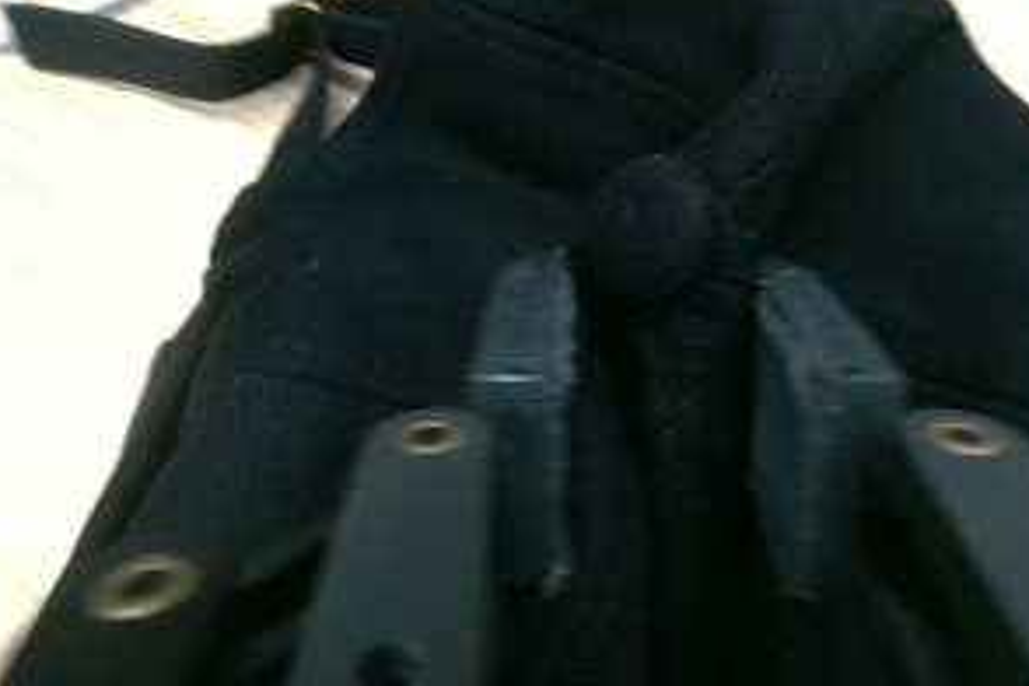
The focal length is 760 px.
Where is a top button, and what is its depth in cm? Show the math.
Pixel: (652, 222)
Edge pixels: (606, 275), (702, 179)
Size in pixels = √((702 − 606)² + (275 − 179)²) = 136 px
Actual size ≈ 1.7 cm
Depth = focal length × actual size ÷ size in pixels = 760 × 1.7 ÷ 136 = 9.5 cm
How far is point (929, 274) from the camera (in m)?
0.117
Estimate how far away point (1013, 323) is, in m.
0.110
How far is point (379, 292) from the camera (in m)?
0.114
